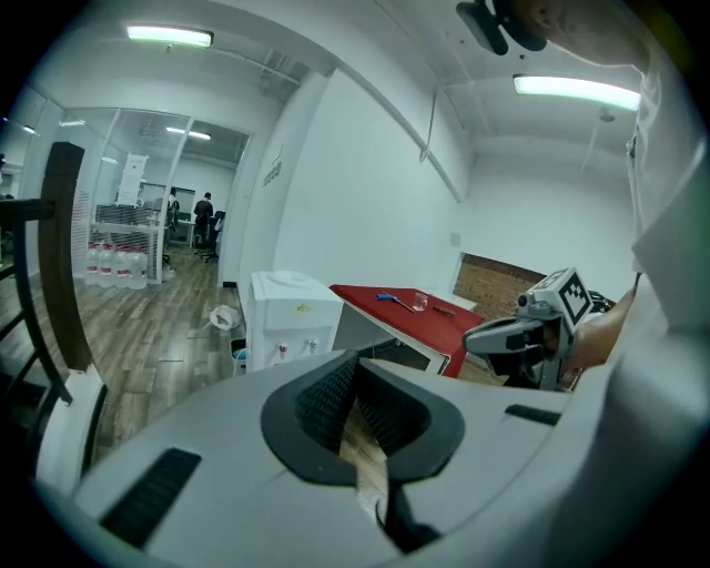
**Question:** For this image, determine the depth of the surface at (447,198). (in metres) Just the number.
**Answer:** 1.83

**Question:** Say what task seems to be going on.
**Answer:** Handling small items on a table with hand-held grippers.

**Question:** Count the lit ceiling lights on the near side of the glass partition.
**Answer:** There are two lit ceiling lights.

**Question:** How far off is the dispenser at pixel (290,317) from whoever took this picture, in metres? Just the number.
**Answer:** 0.49

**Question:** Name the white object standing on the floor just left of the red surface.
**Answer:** It is a water dispenser.

